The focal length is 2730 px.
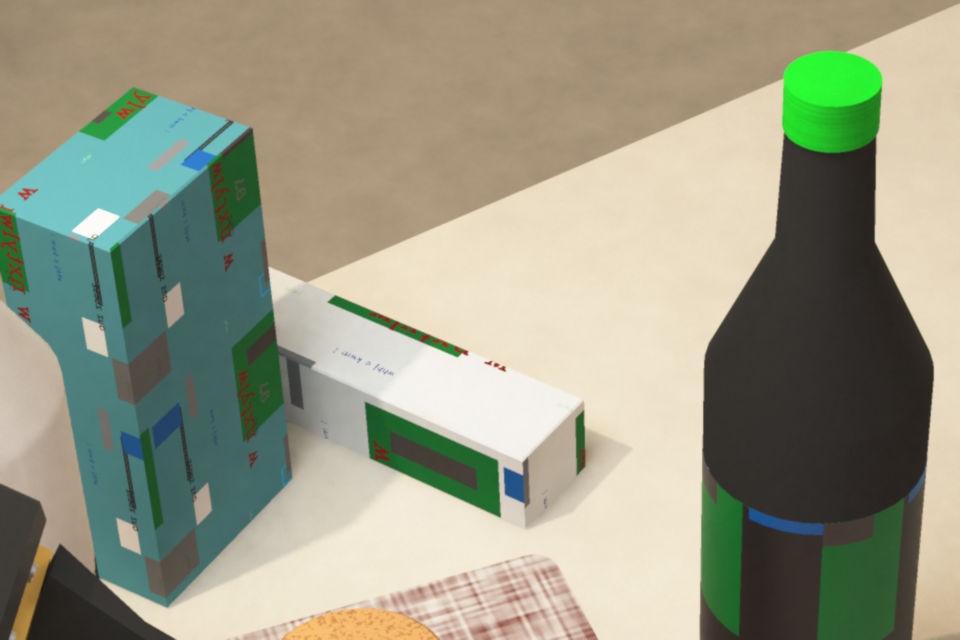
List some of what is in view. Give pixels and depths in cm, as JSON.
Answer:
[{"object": "box", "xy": [424, 404], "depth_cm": 112.3}]

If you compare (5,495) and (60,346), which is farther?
(60,346)

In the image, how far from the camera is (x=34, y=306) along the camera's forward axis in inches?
40.25

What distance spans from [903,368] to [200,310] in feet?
0.960

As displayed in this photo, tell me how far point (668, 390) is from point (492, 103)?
1.787 meters

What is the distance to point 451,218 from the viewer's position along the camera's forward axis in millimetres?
2793

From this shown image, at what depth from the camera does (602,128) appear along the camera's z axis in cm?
290.4

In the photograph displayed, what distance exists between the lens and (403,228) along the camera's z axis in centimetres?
278.3

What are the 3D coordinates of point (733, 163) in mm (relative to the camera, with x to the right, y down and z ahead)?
(122, -75, 1309)

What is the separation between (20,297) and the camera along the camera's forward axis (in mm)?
1024

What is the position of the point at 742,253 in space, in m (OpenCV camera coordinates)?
(0.121, -0.031, 1.255)

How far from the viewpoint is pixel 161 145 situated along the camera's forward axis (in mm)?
1026

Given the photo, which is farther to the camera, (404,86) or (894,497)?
(404,86)

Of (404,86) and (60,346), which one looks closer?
(60,346)

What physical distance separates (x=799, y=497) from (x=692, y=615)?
0.195 m

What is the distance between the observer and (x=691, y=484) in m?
1.136

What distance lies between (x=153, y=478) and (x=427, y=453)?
5.12 inches

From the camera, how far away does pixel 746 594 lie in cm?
93.3
